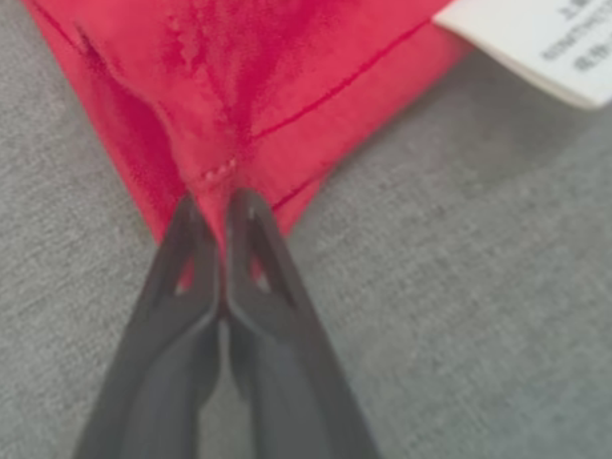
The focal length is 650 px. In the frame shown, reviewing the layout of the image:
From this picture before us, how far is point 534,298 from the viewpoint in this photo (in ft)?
0.38

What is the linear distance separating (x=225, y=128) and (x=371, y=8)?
0.115 feet

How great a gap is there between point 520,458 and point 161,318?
0.06m

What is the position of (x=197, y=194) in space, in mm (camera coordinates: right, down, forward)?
(-16, -5, 99)

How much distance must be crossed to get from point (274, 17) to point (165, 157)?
0.03 meters

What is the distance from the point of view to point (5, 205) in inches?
4.61

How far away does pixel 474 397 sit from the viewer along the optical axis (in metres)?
0.11

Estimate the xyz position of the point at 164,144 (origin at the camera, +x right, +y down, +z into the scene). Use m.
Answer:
(-0.024, -0.014, 0.111)

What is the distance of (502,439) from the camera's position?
11.1 centimetres

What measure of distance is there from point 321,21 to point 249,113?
22mm

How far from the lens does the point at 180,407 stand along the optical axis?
71 millimetres

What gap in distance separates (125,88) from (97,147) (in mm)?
13

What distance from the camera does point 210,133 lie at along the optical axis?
10.7 centimetres

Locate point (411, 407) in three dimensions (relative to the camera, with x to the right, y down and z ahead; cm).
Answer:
(1.6, 2.7, 11.2)

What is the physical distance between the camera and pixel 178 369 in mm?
74

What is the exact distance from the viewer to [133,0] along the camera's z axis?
4.35 inches

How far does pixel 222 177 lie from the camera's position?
104 mm

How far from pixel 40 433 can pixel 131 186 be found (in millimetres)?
43
